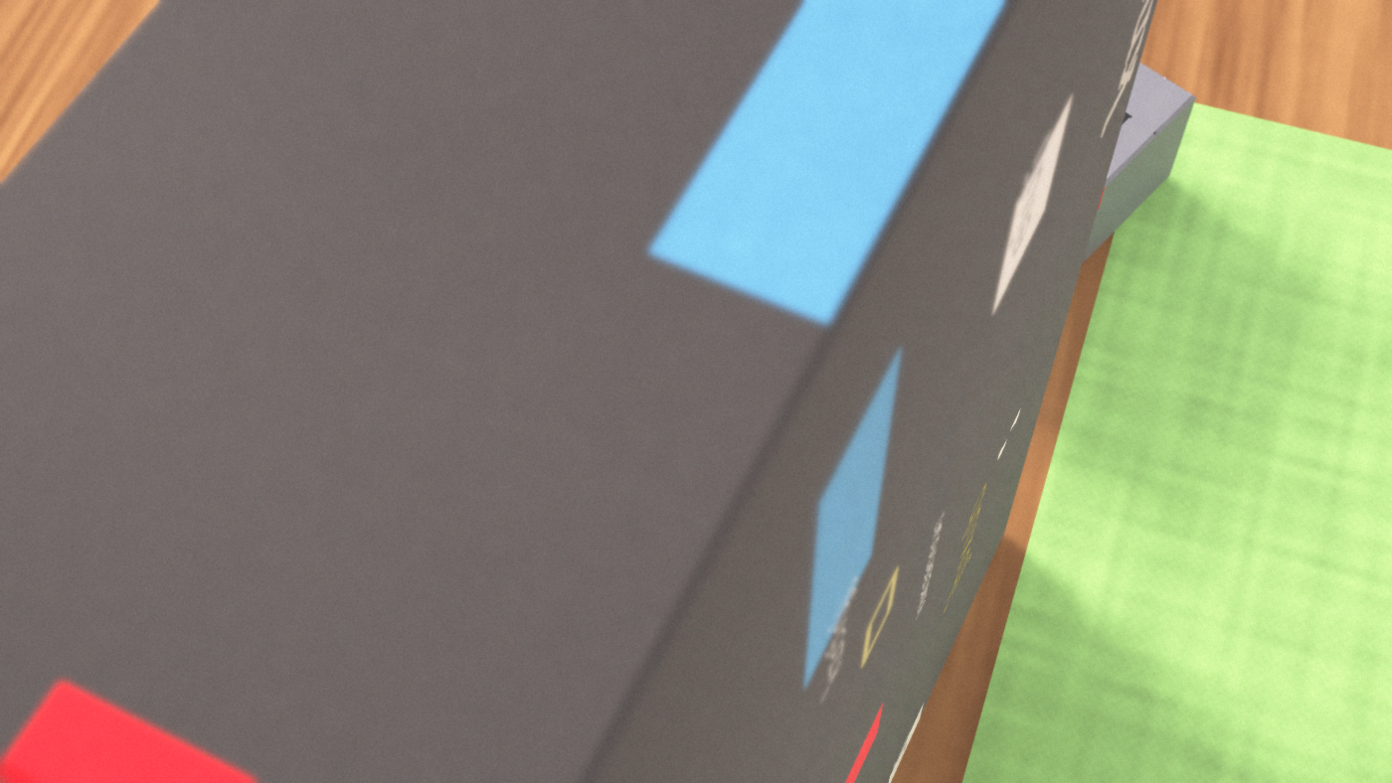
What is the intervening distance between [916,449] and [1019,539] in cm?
19.5

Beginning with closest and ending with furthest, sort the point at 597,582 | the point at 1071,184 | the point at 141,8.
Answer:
the point at 597,582 < the point at 1071,184 < the point at 141,8

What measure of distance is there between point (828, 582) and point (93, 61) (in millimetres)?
342

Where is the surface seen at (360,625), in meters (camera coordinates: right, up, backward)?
(-0.021, -0.014, -0.108)

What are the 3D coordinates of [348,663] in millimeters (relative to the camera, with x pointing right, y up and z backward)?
(-21, -16, -107)

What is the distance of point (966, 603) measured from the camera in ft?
1.137

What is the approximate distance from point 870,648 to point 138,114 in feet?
0.385

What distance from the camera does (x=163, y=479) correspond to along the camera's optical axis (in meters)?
0.114

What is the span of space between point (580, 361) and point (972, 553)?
0.666ft

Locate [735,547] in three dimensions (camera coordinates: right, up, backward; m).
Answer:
(0.003, -0.010, -0.115)

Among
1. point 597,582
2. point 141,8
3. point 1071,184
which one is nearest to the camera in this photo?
point 597,582

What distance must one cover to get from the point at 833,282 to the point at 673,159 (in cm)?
1.5

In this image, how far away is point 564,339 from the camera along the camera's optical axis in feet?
0.389

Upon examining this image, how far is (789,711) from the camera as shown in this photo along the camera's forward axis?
0.170 meters

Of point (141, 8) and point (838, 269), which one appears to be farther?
point (141, 8)

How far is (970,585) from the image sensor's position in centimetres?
33.7

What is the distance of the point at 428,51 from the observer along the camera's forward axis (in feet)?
0.433

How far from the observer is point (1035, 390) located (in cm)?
29.8

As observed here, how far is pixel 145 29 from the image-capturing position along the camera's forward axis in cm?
13.4

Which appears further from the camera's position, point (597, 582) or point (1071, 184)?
point (1071, 184)

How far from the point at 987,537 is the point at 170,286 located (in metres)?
0.229

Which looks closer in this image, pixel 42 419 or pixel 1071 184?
pixel 42 419

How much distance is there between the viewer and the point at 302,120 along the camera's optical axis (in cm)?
12.9
